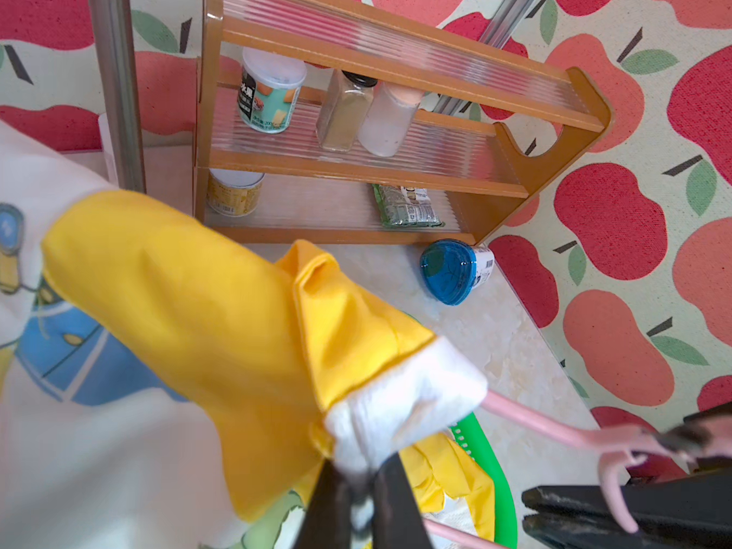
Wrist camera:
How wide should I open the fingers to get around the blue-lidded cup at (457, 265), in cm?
Looks like 10.0 cm.

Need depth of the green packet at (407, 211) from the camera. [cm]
About 61.8 cm from the camera.

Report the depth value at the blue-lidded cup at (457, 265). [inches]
The camera is 22.2 in from the blue-lidded cup at (457, 265).

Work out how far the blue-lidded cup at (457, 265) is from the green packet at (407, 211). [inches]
It's about 4.8 in.

